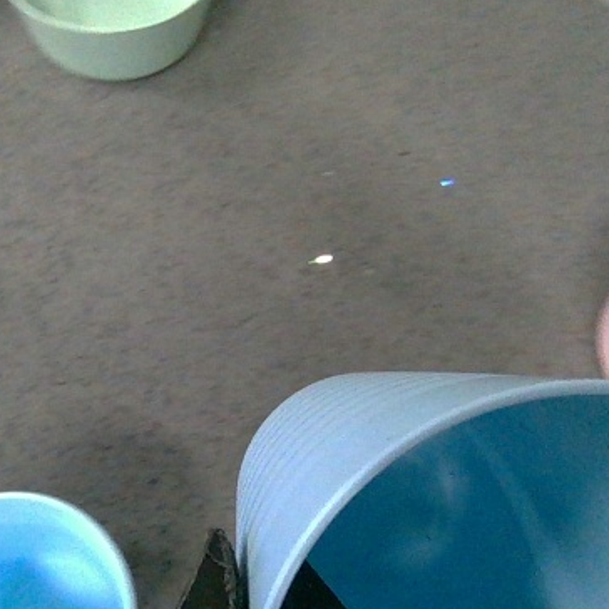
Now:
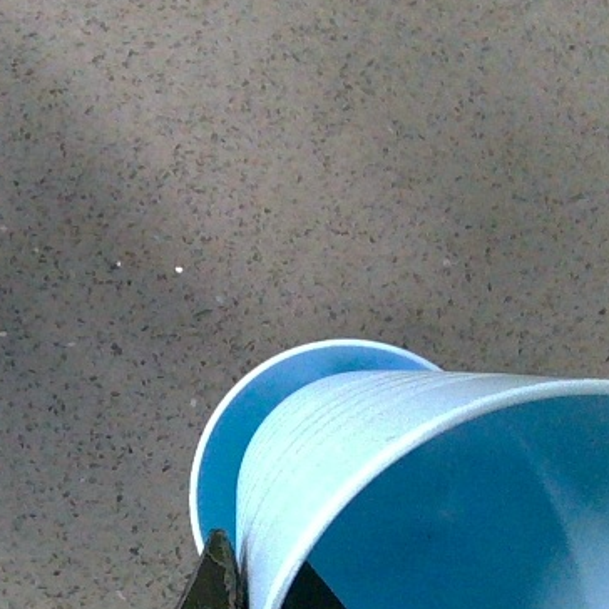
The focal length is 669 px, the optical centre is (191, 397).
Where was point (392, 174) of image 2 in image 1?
[98, 327]
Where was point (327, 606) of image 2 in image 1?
on the gripper
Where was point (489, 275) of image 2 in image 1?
[187, 395]
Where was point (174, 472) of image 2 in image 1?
out of view
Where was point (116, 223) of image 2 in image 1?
out of view
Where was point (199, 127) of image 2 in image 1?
out of view
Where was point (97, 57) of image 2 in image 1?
out of view
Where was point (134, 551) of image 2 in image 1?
out of view
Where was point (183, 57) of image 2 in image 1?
out of view
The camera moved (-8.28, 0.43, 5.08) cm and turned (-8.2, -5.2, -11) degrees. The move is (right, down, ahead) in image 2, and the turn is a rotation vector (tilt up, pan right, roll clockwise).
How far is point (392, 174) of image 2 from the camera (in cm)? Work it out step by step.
In image 1: (98, 327)
Lens distortion: small
With the camera's turn undone = (98, 327) rotated by (8.2, 5.2, 11) degrees = (182, 218)
Shift in x = 182 - 392 = -210 px
Pixels from centre = 182 - 191 = -9 px
Depth = (focal length * move right - pixels from centre * move ahead) / shift = (669 * (-8.28) - (-9) * 5.08) / (-210) = (-5539.32 - (-45.72)) / (-210) = -5493.6 / (-210) = 26.2 cm
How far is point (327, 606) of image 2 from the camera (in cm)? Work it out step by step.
In image 1: it moves with the camera, so can't triangulate
Depth by eye ≈ 8.0 cm
